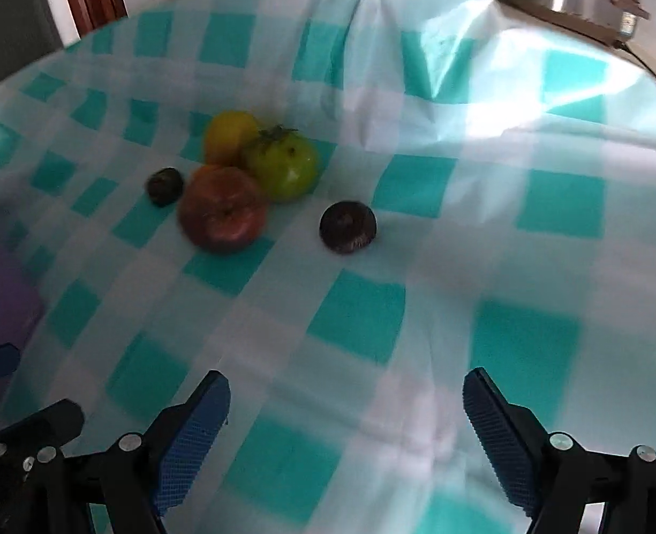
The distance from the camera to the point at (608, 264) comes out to 0.123 m.
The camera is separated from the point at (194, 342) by 0.209 m.
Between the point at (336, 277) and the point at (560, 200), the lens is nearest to the point at (560, 200).
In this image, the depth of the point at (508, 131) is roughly 0.206 m.
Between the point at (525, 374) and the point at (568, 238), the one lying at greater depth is the point at (568, 238).
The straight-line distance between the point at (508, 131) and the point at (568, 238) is 0.103 m.
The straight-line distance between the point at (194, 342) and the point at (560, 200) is 0.257 m.
